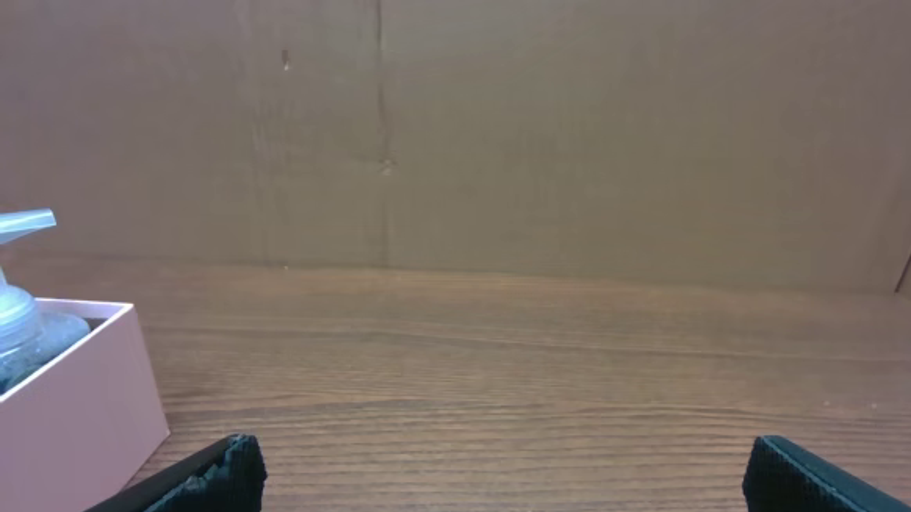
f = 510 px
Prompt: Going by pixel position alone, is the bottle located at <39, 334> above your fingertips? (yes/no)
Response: Yes.

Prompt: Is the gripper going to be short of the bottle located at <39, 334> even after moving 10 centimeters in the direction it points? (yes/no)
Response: Yes.

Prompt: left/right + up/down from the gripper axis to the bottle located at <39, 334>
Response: Left: 9.9 inches, down: 2.8 inches.

